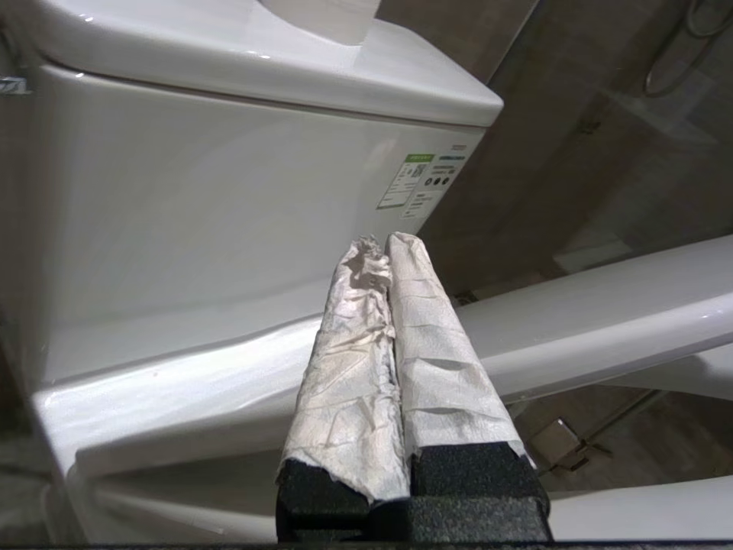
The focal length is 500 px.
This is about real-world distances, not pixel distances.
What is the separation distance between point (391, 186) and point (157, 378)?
0.951 ft

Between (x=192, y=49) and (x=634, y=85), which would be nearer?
(x=192, y=49)

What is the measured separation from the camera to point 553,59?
2.953ft

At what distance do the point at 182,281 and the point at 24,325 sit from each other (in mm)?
119

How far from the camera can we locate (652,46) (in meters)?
0.985

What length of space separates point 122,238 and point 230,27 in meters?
0.158

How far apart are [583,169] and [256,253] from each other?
97.4 cm

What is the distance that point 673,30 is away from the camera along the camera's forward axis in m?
0.963

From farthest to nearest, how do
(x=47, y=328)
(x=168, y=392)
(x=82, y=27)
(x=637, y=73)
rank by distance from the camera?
(x=637, y=73) → (x=168, y=392) → (x=47, y=328) → (x=82, y=27)

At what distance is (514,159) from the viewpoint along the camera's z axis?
1.072 m

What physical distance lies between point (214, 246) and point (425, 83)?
227mm

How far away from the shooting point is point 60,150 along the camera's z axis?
261 mm

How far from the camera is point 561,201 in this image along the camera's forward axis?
4.009 ft

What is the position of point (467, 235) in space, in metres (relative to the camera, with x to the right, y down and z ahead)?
(0.242, -0.095, 1.211)

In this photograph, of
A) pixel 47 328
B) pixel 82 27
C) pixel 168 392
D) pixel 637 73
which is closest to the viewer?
pixel 82 27

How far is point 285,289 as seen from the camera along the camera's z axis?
498mm

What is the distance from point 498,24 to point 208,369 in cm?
67.2

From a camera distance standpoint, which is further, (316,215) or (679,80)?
(679,80)

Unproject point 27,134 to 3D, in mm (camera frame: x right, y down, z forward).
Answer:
(-187, -78, 261)

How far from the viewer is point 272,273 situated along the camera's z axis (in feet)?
1.521

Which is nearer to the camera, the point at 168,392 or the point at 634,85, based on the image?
the point at 168,392

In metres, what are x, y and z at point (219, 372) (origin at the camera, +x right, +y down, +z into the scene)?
(-0.149, 0.099, 0.493)

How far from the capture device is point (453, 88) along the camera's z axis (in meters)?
0.459
